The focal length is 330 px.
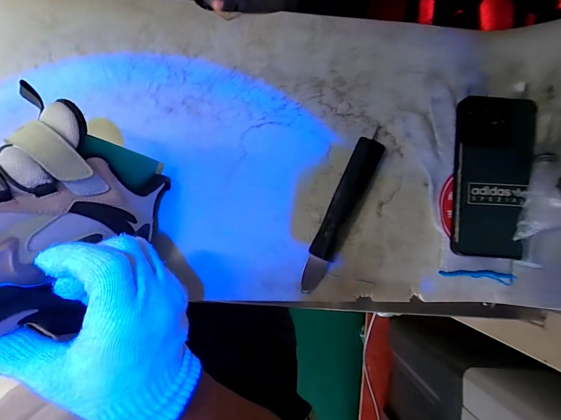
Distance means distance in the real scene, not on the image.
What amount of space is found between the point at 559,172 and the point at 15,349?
46.1 centimetres

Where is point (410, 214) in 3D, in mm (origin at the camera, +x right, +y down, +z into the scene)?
(139, 5, 351)

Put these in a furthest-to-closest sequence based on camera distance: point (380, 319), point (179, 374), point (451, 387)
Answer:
point (380, 319)
point (451, 387)
point (179, 374)

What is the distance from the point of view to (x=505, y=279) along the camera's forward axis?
345 mm

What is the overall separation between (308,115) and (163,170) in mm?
158

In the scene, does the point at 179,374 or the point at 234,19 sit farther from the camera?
the point at 234,19

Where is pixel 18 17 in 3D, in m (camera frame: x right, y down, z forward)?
(-0.249, -0.183, 0.312)

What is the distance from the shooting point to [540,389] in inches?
17.52

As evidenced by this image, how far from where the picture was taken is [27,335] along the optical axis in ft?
0.675

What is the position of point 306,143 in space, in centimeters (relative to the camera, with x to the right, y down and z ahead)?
(2.7, -6.9, 34.2)

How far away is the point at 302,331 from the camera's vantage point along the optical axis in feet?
3.742

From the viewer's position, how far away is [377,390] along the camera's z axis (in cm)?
98.9

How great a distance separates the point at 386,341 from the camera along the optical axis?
0.965 metres

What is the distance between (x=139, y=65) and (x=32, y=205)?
179 mm

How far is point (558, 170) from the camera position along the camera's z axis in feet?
1.043

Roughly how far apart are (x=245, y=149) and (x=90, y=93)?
16.0 centimetres

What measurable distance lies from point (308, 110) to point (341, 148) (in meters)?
0.053

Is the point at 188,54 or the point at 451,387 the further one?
the point at 451,387

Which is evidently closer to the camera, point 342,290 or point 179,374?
point 179,374

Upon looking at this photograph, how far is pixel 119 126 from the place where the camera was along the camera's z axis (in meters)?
0.324

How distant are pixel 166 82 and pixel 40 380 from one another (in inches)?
10.49

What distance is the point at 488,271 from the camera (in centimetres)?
34.7

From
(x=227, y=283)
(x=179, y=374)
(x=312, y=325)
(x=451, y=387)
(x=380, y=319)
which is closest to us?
(x=179, y=374)
